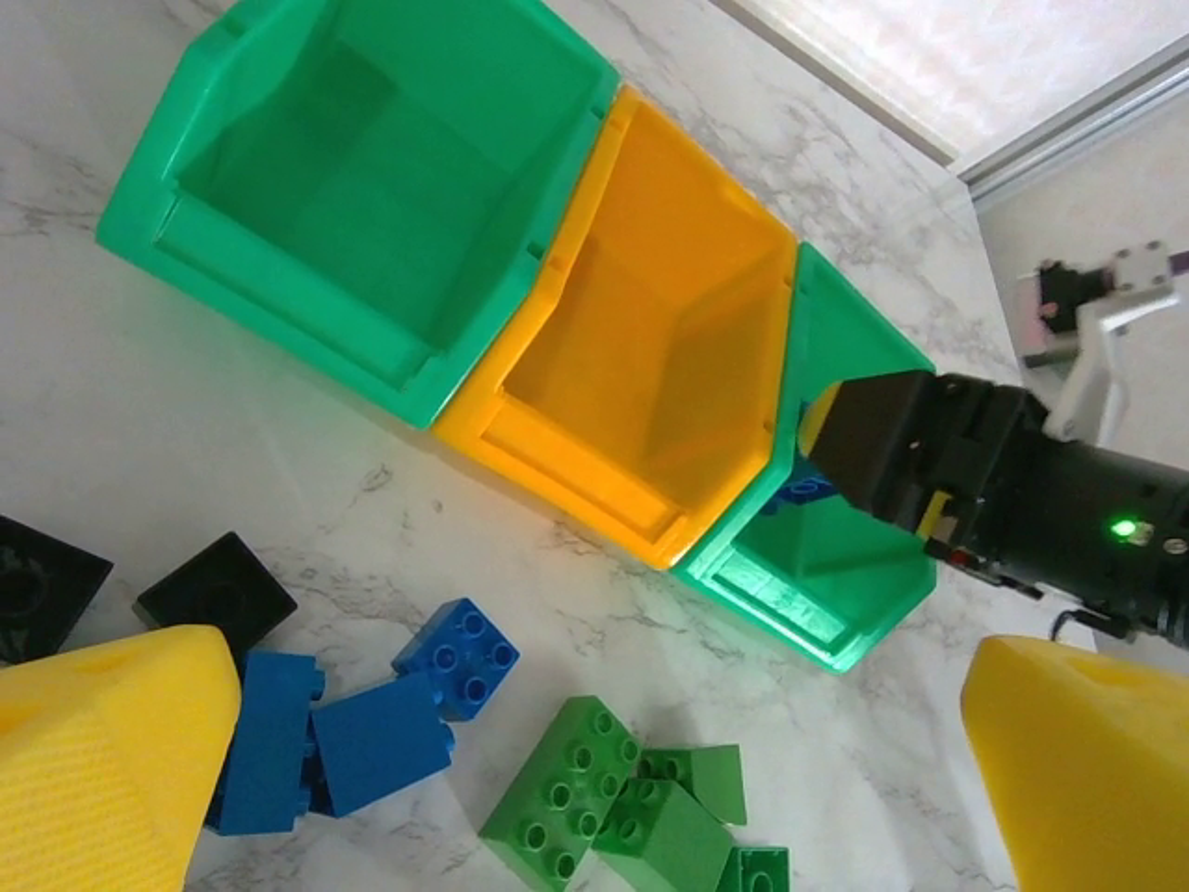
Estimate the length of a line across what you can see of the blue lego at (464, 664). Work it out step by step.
Physical size ≈ 3.4 cm
Edges: (424, 627), (493, 691)
Size in pixels = √((493 - 424)² + (691 - 627)²) = 94 px
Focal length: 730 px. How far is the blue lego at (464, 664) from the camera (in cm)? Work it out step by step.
Depth = focal length × physical size / size in pixels = 730 × 3.4 / 94 = 26.4 cm
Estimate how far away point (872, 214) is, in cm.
62.0
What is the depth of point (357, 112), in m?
0.327
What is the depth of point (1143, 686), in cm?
7.6
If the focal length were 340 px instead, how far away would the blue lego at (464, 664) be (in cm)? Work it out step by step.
Depth = focal length × physical size / size in pixels = 340 × 3.4 / 94 = 12.3 cm
